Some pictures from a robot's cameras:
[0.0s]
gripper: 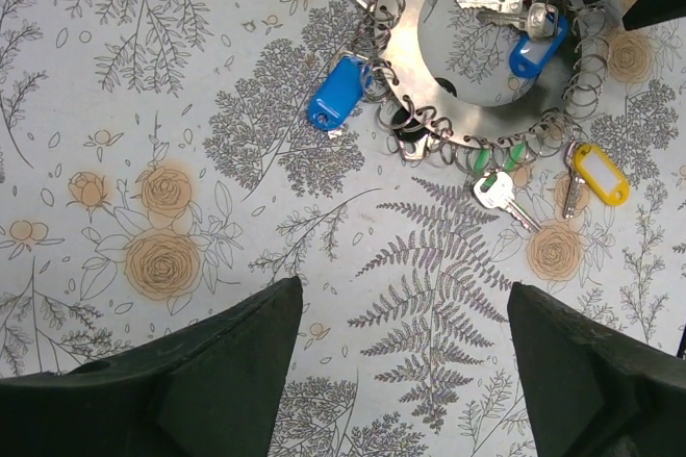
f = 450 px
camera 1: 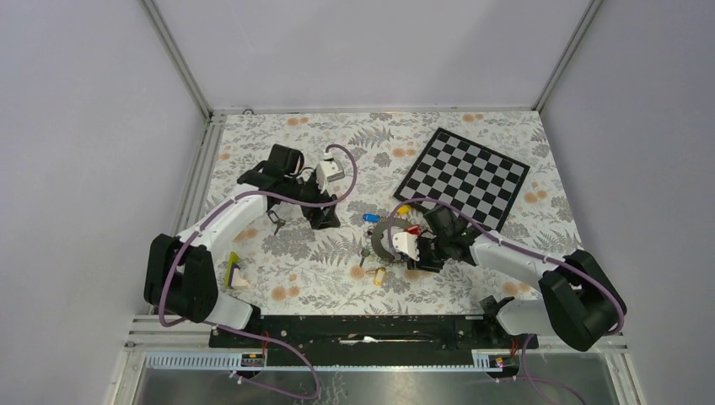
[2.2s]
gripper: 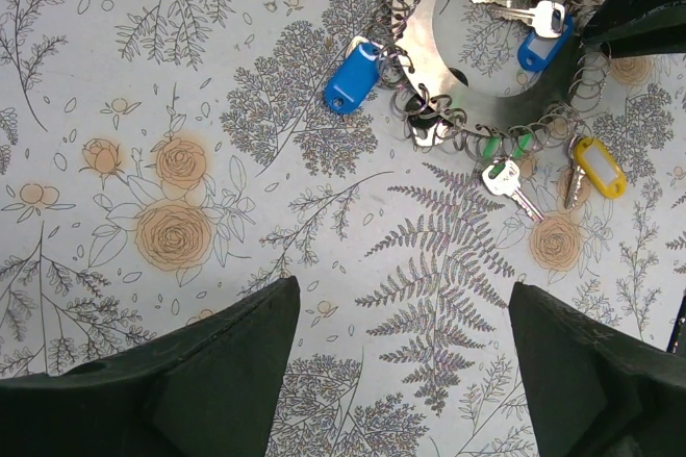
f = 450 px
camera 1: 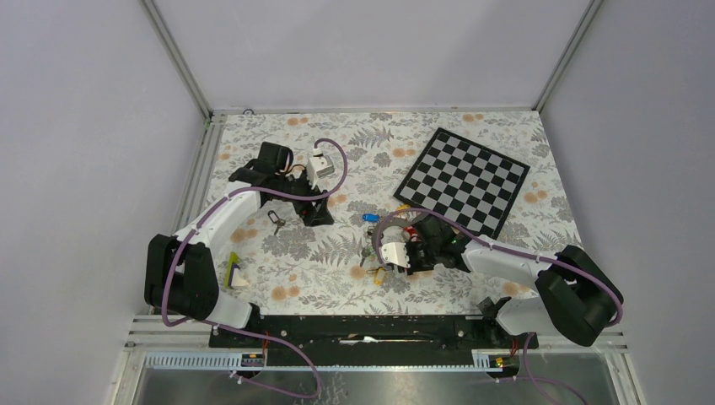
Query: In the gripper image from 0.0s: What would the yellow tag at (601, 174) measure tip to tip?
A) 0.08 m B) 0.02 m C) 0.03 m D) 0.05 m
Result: D) 0.05 m
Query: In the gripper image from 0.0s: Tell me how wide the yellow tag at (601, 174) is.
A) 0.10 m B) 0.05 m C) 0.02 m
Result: C) 0.02 m
